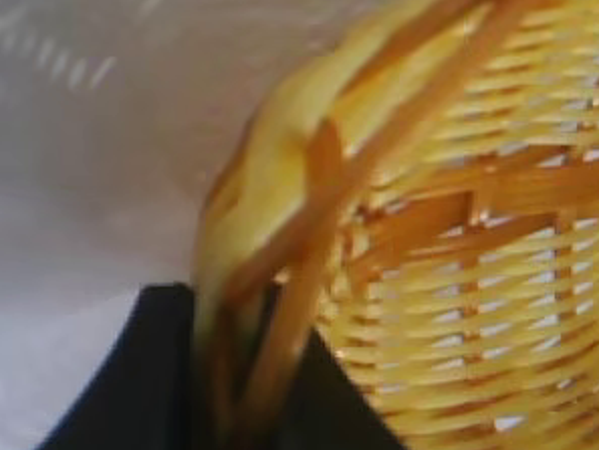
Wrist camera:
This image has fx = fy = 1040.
The distance from the surface at 144,225 to the surface at 236,394 is 7.6 cm.
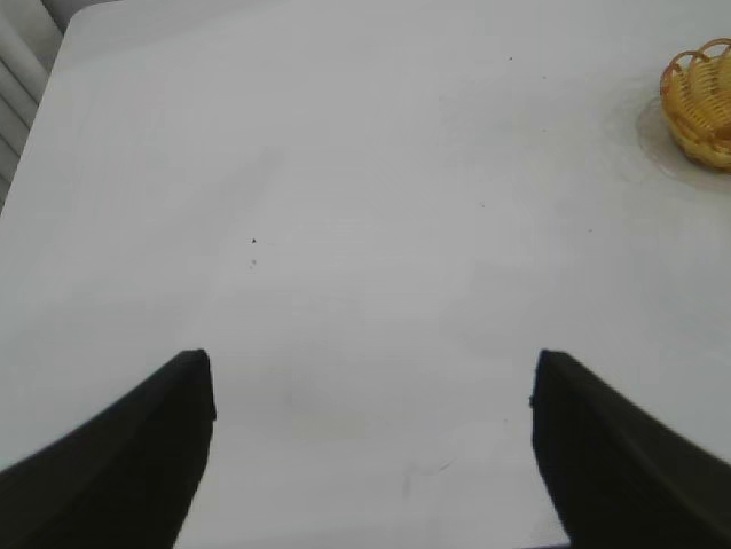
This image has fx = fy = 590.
The distance from the surface at 233,467 to the surface at 548,446 is 26.9 cm.
